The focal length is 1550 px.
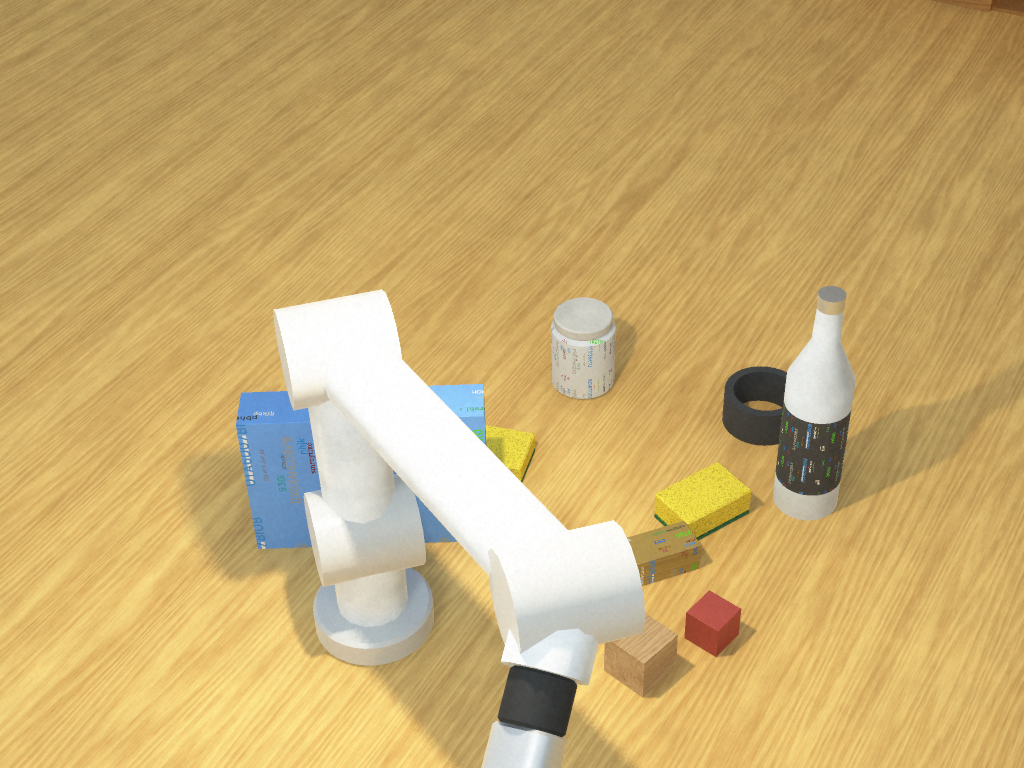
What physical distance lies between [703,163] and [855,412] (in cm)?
62.1

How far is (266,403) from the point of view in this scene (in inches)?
67.39

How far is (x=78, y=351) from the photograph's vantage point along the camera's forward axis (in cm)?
210.6

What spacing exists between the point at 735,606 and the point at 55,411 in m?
0.921

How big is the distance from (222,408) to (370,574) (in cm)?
49.1

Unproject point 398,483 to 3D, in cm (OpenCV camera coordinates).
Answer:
(-11.7, 10.3, 160.7)

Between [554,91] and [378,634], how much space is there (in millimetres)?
1256

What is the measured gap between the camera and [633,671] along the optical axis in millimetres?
1614

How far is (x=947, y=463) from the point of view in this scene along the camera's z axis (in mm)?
1895

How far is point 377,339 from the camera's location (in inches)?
58.33

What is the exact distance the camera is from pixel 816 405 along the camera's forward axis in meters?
1.713

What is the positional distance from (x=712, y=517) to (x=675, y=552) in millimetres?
83

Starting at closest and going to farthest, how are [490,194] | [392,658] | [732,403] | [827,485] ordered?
[392,658] < [827,485] < [732,403] < [490,194]

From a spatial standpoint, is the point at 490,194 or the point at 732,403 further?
the point at 490,194

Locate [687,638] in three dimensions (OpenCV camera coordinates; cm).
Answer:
(19.0, 27.6, 168.4)

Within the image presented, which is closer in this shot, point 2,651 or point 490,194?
point 2,651

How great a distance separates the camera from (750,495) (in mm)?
1815

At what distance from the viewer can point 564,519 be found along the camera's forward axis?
1.834 meters

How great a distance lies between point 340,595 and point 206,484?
1.057 feet

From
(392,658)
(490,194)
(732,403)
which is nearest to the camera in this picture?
(392,658)

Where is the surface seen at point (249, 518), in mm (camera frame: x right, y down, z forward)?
(-312, 160, 1848)

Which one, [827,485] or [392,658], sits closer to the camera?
[392,658]

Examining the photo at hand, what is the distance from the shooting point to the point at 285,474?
1734 mm
